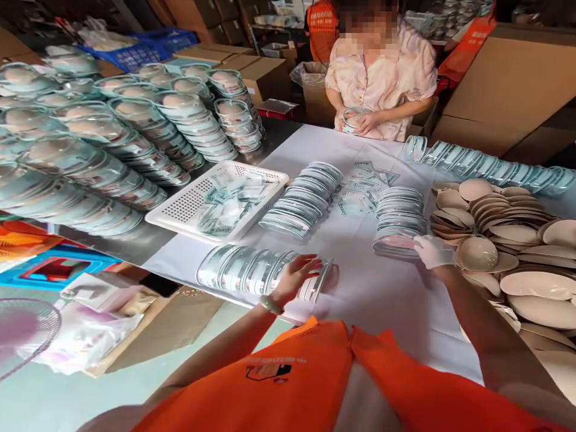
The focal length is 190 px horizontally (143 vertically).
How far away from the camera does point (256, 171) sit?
826 mm

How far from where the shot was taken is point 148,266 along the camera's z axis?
0.778m

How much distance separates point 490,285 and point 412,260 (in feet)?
0.756

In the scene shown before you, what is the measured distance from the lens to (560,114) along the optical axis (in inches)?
33.37

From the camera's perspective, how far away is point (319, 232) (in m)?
0.698

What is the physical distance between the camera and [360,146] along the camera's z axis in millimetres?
949

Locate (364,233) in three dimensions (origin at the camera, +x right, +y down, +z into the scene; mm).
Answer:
(277, 82, 644)

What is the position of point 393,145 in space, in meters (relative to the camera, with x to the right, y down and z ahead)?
(0.561, -0.505, 0.919)

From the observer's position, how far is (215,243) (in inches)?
26.05

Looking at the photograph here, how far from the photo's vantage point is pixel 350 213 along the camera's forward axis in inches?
27.96

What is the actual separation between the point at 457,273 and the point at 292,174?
841mm

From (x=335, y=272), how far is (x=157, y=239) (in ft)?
2.340

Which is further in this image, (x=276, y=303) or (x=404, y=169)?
(x=404, y=169)

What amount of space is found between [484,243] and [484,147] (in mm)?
1496

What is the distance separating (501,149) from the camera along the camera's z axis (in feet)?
3.806

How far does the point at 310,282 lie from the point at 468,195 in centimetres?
72.3

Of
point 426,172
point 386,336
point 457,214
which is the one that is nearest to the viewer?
point 386,336

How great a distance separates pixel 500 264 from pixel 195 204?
1.046m

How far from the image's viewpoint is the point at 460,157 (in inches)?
25.70

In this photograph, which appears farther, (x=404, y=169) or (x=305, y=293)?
(x=404, y=169)

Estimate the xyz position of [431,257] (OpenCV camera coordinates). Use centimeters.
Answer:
(34.7, 13.6, 39.2)

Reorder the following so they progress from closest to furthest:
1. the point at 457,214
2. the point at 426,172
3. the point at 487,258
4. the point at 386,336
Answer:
1. the point at 386,336
2. the point at 487,258
3. the point at 457,214
4. the point at 426,172

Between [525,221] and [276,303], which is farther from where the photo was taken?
[525,221]
